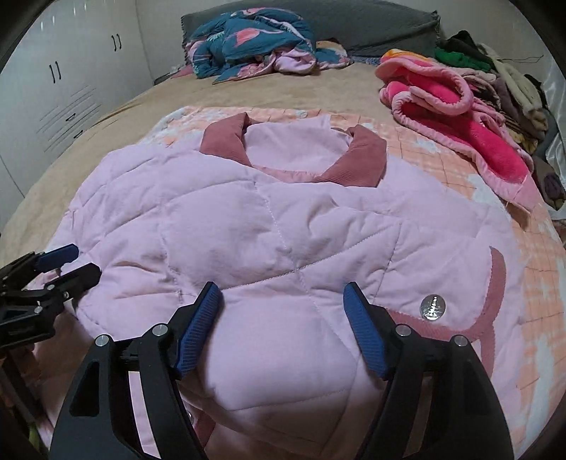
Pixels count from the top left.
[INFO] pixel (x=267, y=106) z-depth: 442 mm
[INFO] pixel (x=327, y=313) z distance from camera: 98 mm
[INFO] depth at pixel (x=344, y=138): 251 mm
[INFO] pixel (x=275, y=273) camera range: 110 mm
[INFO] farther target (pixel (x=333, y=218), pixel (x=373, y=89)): pixel (x=373, y=89)
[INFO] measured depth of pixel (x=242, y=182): 141 mm
